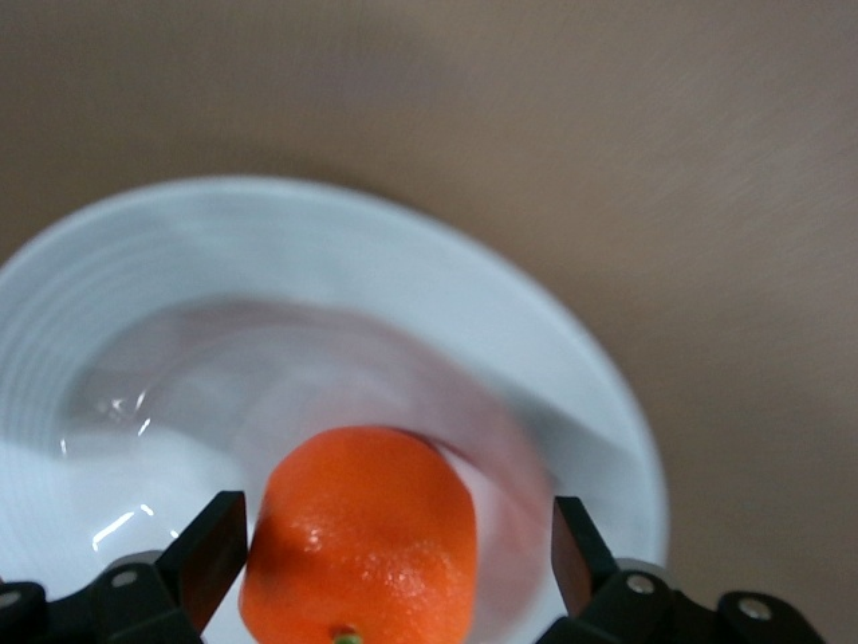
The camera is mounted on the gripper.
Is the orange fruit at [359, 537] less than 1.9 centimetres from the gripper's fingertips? nope
